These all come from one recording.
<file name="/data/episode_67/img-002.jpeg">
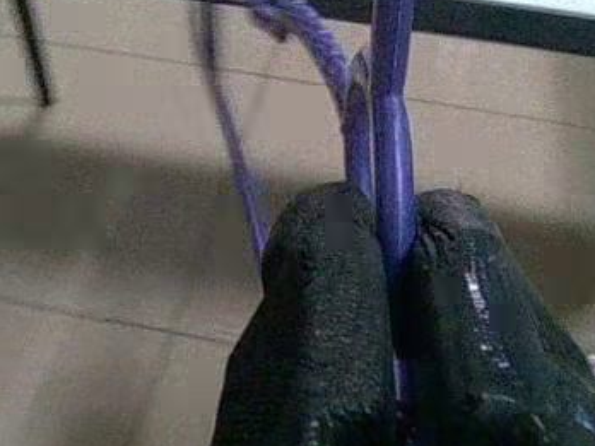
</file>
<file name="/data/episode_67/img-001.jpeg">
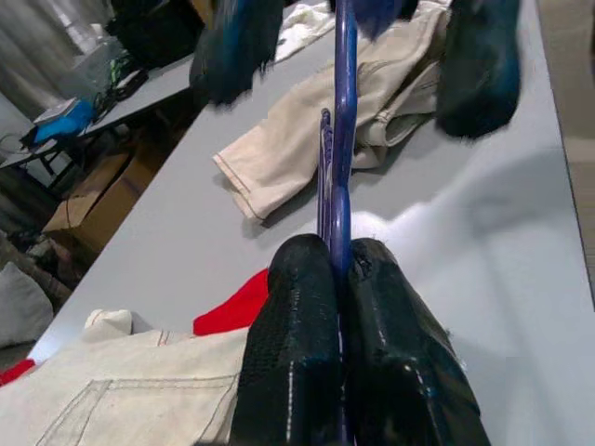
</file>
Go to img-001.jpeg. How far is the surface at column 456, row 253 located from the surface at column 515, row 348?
94 mm
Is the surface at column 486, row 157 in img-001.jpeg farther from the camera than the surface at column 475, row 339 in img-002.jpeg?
yes
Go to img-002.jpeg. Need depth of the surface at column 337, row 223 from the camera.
79 mm
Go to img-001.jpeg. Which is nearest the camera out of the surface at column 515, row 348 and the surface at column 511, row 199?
the surface at column 515, row 348
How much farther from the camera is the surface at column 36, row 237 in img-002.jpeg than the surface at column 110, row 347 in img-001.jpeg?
610 mm
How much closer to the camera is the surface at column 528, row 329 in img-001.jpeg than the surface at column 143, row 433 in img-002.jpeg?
568 mm
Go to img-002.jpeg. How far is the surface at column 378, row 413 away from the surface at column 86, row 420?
846 mm
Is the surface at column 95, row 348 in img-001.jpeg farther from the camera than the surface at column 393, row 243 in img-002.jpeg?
yes
